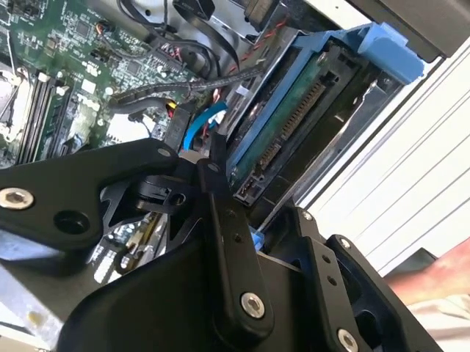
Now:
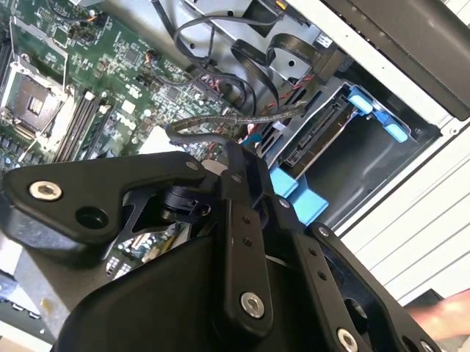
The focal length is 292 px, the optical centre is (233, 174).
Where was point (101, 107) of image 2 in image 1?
[58, 88]
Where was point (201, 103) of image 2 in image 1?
[164, 75]
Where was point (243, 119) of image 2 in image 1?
[197, 86]
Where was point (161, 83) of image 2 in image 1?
[120, 58]
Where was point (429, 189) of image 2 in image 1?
[413, 147]
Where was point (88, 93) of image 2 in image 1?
[41, 74]
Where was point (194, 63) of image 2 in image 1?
[151, 31]
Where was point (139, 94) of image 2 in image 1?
[98, 72]
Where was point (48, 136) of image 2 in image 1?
[8, 126]
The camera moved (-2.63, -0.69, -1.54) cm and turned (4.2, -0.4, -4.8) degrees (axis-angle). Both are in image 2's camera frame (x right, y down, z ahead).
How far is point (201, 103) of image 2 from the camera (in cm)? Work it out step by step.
Match in image 1: (164, 75)
Lens distortion: small
Corrected for the turn = (164, 75) rotated by (-4.2, 0.4, 4.8) degrees = (175, 93)
Disparity in x = 175 − 201 = -26 px
Pixels from centre = 175 − 233 = -58 px
Depth = (focal length × move right − pixels from centre × move ahead) ÷ disparity = (292 × (-2.63) − (-58) × (-1.54)) ÷ (-26) = (-767.96 − 89.32) ÷ (-26) = -857.28 ÷ (-26) = 33.0 cm
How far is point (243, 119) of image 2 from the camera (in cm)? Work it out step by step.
Match in image 1: (197, 86)
Lens distortion: small
Corrected for the turn = (197, 86) rotated by (-4.2, 0.4, 4.8) degrees = (206, 106)
Disparity in x = 206 − 243 = -37 px
Pixels from centre = 206 − 233 = -27 px
Depth = (focal length × move right − pixels from centre × move ahead) ÷ disparity = (292 × (-2.63) − (-27) × (-1.54)) ÷ (-37) = (-767.96 − 41.58) ÷ (-37) = -809.54 ÷ (-37) = 21.9 cm
